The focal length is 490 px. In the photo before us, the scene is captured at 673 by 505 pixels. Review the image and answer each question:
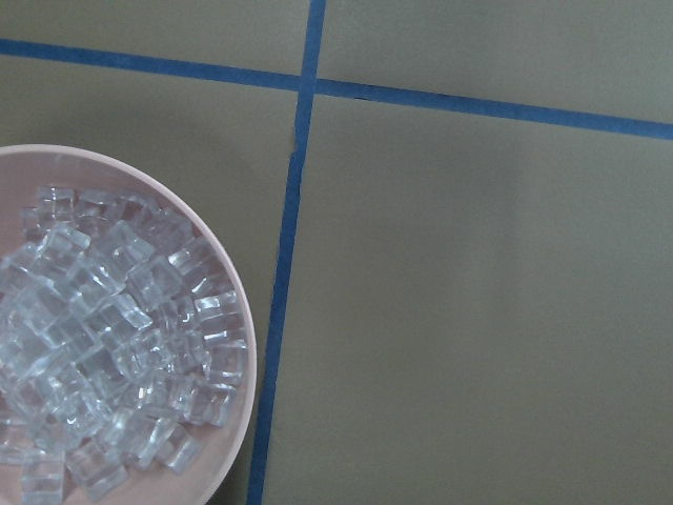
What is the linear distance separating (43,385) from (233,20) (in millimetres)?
246

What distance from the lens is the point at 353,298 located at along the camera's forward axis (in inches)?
12.59

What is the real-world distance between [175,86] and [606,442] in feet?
1.209

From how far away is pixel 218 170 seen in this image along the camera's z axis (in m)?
0.317

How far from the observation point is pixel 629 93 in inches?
12.47

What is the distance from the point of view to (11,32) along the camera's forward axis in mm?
314

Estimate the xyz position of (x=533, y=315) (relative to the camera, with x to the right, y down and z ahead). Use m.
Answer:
(0.129, 0.042, 0.321)

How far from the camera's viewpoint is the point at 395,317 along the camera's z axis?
1.051ft

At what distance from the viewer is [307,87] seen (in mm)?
316

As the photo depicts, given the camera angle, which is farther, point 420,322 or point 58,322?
point 420,322

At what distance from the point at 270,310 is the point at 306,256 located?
0.141 ft

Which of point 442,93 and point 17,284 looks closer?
point 17,284

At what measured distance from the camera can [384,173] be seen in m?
0.318

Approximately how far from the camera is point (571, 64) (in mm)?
316

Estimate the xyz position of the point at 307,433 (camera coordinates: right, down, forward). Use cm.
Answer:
(-2.0, 12.1, 32.2)

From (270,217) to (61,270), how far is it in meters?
0.124

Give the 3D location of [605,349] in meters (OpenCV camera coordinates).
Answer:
(0.177, 0.066, 0.322)

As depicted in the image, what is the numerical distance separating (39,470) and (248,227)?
0.593 ft

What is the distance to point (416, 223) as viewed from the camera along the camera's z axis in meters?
0.319

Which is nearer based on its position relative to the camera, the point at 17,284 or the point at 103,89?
the point at 17,284

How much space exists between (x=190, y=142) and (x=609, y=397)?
32.3cm
